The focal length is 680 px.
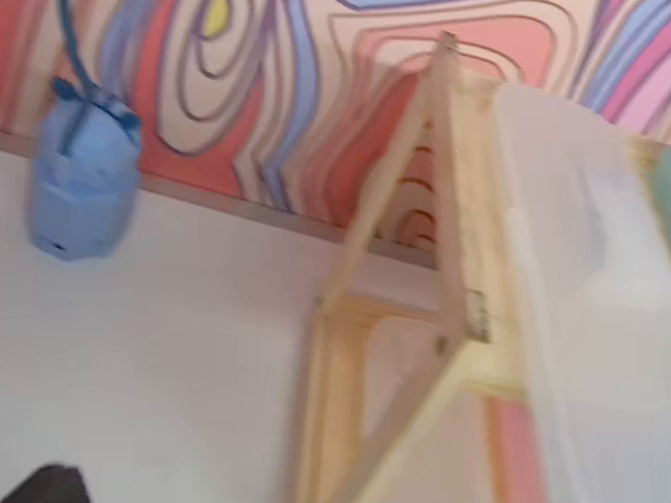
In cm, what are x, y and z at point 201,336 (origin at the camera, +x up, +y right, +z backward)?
(-4.7, -8.2, -46.9)

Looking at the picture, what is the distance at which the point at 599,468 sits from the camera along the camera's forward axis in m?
0.204

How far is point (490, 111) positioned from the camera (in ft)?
1.109

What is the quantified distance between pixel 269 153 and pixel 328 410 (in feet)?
0.642

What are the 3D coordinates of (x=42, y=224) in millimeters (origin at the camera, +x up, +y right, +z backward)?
(20, -177, -454)

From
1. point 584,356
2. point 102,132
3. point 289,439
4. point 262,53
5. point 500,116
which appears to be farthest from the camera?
point 262,53

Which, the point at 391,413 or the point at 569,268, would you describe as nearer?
the point at 569,268

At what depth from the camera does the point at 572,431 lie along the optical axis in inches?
8.27

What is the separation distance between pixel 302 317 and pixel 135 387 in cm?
11.7

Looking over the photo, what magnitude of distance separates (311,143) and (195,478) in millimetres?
233

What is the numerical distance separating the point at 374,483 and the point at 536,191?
5.02 inches

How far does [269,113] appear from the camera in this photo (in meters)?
0.517

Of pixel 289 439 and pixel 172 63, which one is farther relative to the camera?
pixel 172 63

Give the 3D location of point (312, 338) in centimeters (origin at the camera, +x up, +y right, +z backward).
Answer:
(-5.2, -1.2, -49.1)

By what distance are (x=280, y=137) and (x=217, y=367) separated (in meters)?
0.167

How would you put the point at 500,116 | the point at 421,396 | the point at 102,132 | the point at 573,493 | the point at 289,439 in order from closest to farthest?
the point at 573,493 → the point at 421,396 → the point at 500,116 → the point at 102,132 → the point at 289,439

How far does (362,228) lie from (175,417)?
0.147m

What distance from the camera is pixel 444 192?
0.914 feet

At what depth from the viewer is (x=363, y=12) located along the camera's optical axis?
460 millimetres

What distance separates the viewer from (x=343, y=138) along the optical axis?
0.529 metres

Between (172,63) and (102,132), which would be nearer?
(102,132)

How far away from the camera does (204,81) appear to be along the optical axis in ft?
1.645

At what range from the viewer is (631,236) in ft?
0.921
